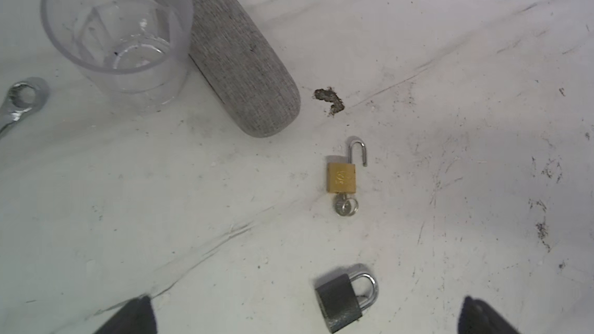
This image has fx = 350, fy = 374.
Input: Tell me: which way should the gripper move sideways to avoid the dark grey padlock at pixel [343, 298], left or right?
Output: left
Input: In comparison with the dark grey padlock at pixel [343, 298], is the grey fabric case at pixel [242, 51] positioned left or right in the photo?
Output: left
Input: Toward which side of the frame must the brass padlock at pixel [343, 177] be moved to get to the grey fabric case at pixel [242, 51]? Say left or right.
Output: left
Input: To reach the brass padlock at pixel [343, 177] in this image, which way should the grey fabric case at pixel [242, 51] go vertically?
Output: down
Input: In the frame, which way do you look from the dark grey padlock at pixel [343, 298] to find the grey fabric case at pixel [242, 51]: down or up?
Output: up
